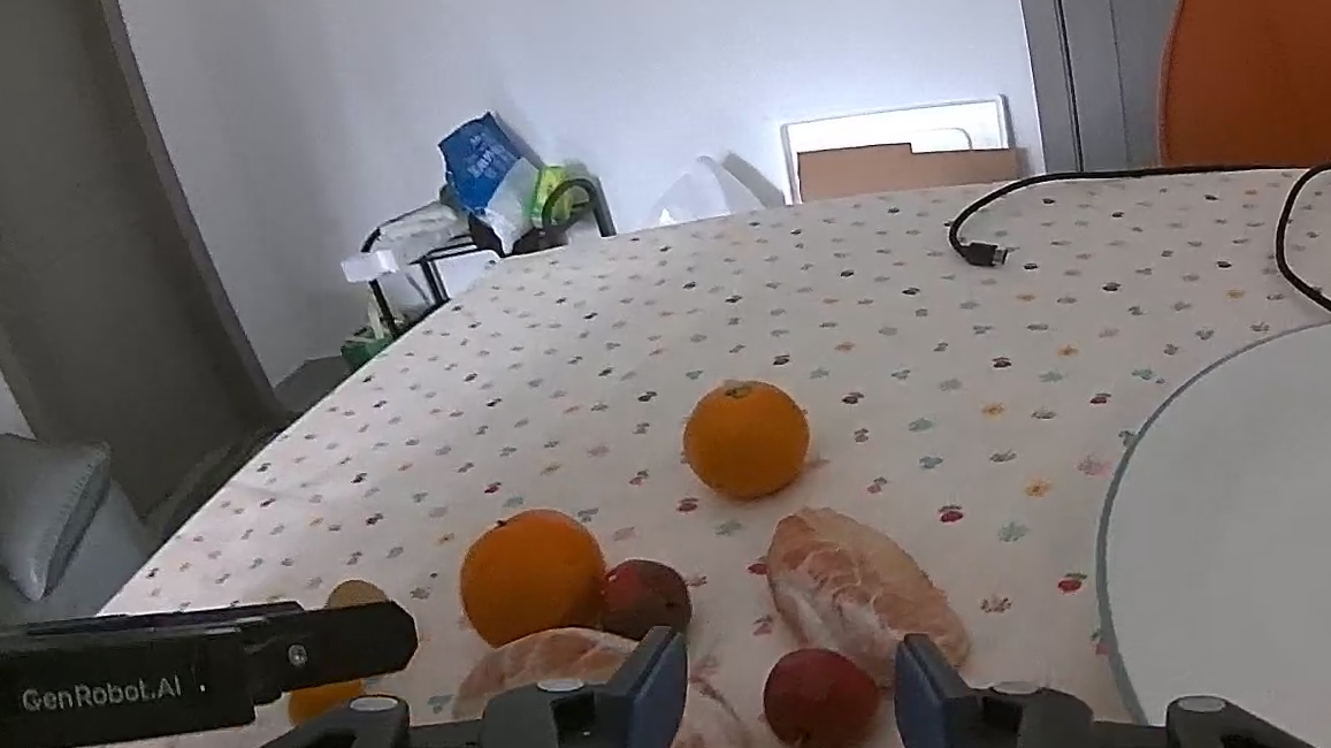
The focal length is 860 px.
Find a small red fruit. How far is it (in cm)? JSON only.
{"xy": [819, 700], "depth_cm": 18.1}
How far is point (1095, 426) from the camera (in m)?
0.26
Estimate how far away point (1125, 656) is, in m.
0.14
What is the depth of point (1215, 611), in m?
0.17
